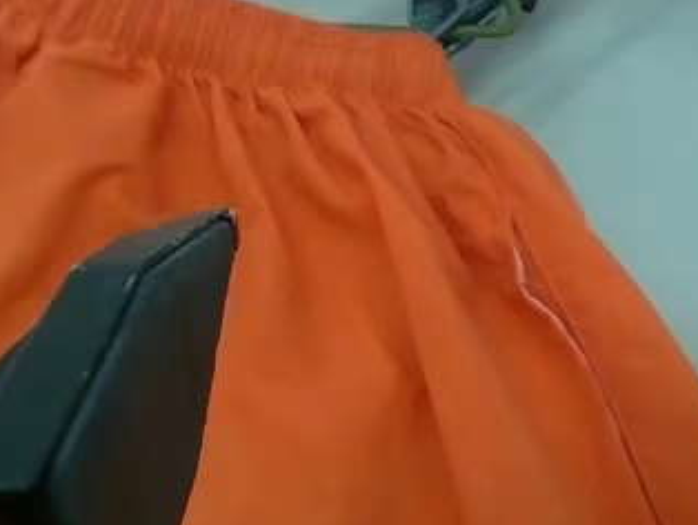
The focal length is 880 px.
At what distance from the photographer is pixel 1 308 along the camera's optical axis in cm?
21.3

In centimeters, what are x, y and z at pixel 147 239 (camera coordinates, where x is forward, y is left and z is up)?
(9.1, 2.0, 0.2)

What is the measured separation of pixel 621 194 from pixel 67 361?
212 mm

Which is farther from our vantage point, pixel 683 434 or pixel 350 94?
pixel 350 94

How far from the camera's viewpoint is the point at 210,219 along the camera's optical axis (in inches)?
3.94

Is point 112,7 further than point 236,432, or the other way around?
point 112,7

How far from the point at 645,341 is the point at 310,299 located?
7.8 centimetres

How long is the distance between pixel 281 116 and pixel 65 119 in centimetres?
5.9

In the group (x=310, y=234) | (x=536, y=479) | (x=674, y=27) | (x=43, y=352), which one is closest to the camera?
(x=43, y=352)

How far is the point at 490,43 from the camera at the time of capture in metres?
0.314

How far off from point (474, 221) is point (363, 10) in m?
0.143

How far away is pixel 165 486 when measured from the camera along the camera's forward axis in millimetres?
80

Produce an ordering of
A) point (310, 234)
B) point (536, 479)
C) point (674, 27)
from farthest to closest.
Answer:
1. point (674, 27)
2. point (310, 234)
3. point (536, 479)

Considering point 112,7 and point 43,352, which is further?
point 112,7

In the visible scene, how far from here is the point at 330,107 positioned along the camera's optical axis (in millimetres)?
253

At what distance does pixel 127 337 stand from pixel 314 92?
0.196 metres

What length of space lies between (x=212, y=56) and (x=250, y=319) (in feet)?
0.320

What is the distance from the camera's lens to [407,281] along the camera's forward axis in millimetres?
206

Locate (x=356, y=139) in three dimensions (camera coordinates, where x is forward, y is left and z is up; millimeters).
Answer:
(242, -2, 34)

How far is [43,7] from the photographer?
27.8 cm

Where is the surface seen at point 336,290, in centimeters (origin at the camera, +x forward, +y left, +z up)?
(21.4, 0.3, -0.6)

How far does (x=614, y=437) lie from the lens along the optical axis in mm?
180

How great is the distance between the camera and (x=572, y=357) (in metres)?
0.194
